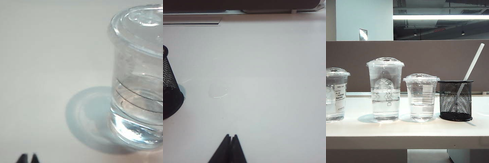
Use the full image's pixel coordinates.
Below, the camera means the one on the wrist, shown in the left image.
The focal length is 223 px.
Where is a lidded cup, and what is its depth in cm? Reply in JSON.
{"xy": [156, 77], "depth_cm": 17.1}
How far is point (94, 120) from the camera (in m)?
0.267
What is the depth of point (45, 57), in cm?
37.7
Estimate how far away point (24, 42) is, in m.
0.414
